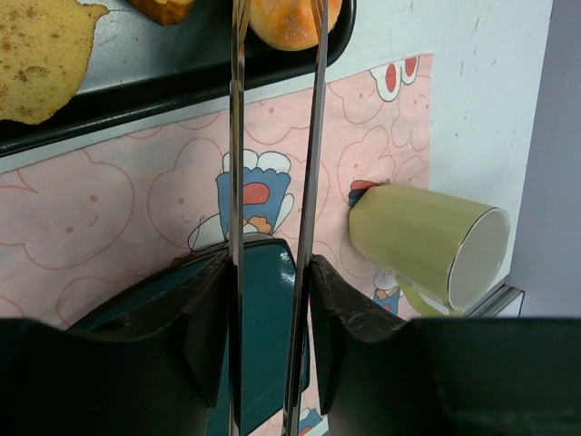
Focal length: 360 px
> Measuring x from the photo's centre, increasing to the right, is the cup's horizontal error positive or negative?
positive
> Which side of the gripper, right or left, faces away from the cup in the camera image?
left
